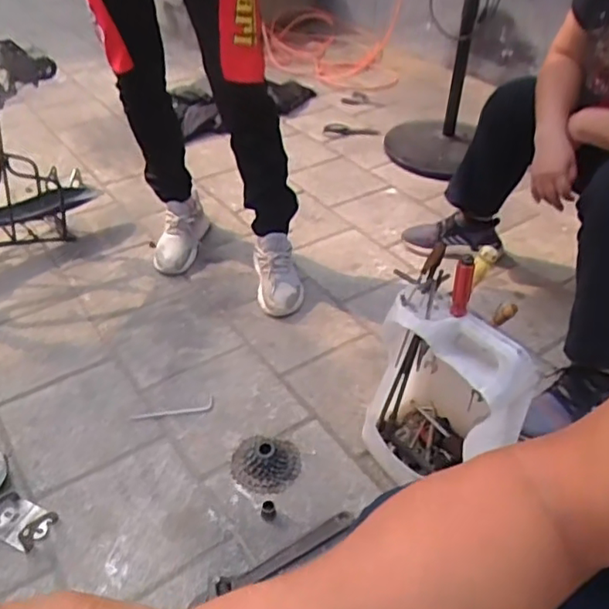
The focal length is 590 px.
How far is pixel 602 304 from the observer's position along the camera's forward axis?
1195 mm

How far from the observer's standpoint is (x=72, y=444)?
42.63 inches

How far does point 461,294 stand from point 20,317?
1.077 m

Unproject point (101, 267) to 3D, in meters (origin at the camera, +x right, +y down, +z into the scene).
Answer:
(-0.560, -0.103, 1.635)

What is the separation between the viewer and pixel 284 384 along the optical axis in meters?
1.229

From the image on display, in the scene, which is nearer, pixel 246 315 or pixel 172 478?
pixel 172 478

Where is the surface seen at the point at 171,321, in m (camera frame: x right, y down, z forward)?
(-0.310, 0.039, 1.379)

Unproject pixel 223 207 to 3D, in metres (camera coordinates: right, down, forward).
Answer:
(-0.284, -0.341, 2.085)

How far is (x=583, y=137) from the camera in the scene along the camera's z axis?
58.25 inches

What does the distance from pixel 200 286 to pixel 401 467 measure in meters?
0.794

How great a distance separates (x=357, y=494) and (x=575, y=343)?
0.534 meters

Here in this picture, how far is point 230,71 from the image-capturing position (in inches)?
61.30

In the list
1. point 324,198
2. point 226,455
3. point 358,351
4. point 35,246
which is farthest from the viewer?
point 324,198

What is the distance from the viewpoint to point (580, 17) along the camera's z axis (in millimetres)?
2103

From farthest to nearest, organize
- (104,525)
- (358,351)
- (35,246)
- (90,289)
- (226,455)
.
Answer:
(35,246) > (90,289) > (358,351) > (226,455) > (104,525)

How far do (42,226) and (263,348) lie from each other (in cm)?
88.1

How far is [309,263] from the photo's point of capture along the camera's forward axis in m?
1.696

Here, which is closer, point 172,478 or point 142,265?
point 172,478

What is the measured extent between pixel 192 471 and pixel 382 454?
13.04 inches

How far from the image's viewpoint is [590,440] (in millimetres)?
324

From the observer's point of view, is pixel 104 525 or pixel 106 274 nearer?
pixel 104 525

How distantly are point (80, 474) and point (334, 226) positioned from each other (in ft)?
4.080

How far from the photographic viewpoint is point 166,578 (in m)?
0.878
